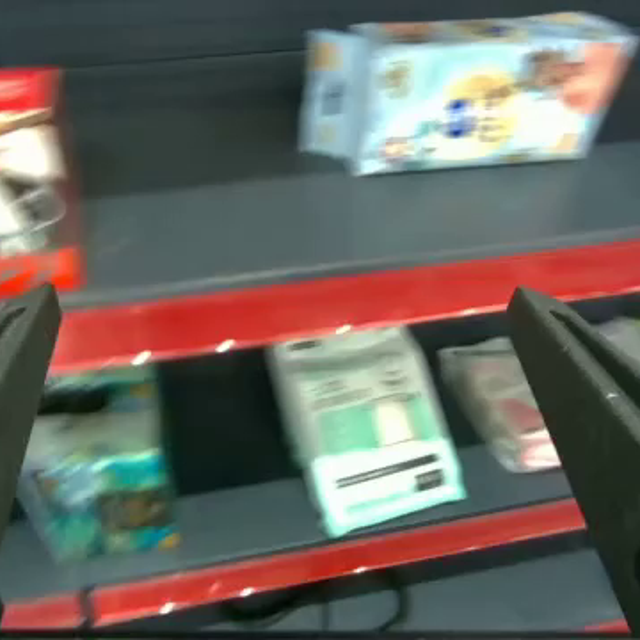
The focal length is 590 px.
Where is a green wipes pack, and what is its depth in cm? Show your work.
Location: (363, 420)
Edge pixels: (293, 444), (437, 402)
Size in the image = √((437 - 293)² + (444 - 402)²) = 150 px
Physical size ≈ 19.0 cm
Distance from the camera = focal length × physical size / size in the image = 590 × 19.0 / 150 = 74.7 cm
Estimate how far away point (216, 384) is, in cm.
80.4
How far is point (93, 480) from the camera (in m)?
0.57
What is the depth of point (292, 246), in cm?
42.0
